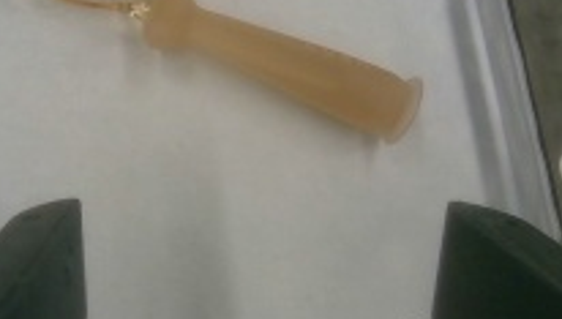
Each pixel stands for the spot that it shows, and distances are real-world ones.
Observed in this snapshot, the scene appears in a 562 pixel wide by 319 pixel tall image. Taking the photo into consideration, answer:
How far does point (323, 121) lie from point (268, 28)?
3.3 centimetres

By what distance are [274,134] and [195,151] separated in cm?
2.5

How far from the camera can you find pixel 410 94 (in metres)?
0.183

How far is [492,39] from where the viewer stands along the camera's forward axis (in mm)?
214

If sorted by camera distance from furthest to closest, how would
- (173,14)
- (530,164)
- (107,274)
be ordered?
1. (530,164)
2. (173,14)
3. (107,274)

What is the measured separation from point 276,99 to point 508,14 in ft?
0.308

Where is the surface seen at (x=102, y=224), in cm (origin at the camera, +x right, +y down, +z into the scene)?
(-4.8, 1.7, 15.3)

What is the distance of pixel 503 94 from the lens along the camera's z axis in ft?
0.687

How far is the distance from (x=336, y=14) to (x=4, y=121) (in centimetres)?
10.7

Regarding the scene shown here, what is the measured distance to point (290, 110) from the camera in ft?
0.592

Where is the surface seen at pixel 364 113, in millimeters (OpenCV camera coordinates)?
(23, -13, 178)

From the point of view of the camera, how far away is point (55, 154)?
0.153m

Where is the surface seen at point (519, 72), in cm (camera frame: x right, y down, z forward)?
(7.9, -2.9, 21.4)

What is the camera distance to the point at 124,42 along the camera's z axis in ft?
0.551

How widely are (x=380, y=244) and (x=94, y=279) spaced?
0.084 m

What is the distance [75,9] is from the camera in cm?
16.5

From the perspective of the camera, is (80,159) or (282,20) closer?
(80,159)

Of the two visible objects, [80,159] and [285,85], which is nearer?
[80,159]

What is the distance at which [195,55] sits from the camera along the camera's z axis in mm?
174

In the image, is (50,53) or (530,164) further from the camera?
(530,164)

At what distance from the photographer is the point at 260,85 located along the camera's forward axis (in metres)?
0.179

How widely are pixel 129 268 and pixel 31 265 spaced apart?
0.082m

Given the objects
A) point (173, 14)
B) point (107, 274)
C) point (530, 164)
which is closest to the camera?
point (107, 274)
